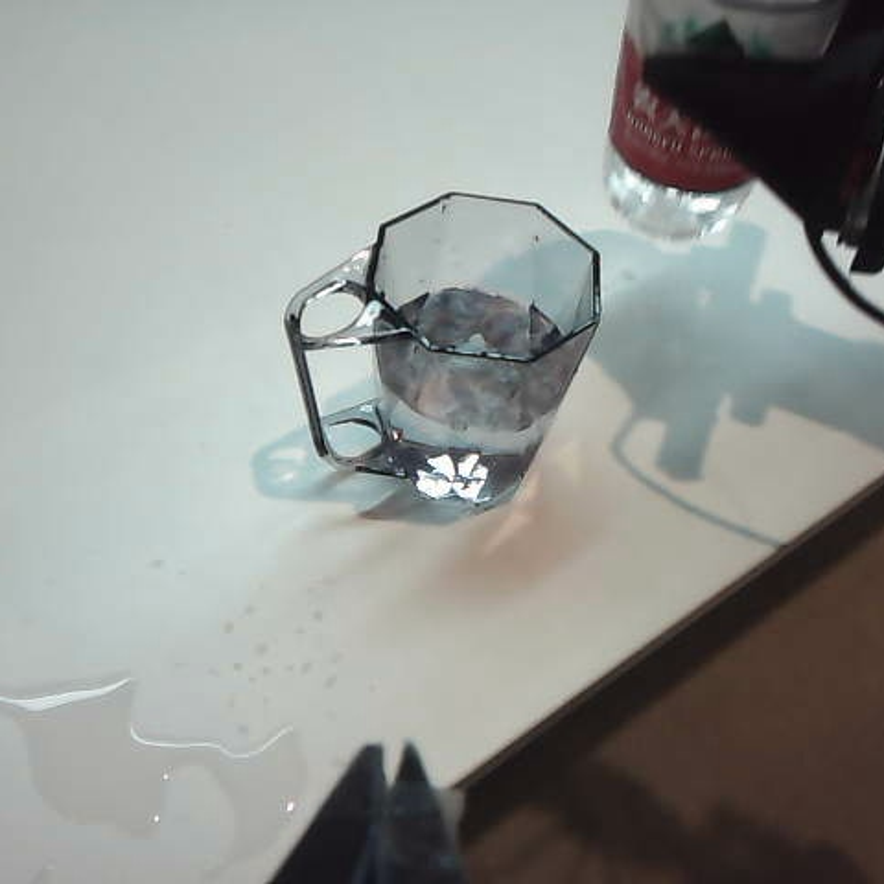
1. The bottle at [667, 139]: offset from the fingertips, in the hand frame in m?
right: 0.083 m / up: 0.025 m / forward: 0.277 m
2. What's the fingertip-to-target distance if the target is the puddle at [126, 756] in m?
roughly 0.223 m
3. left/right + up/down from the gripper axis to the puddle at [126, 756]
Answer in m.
left: 0.107 m / down: 0.147 m
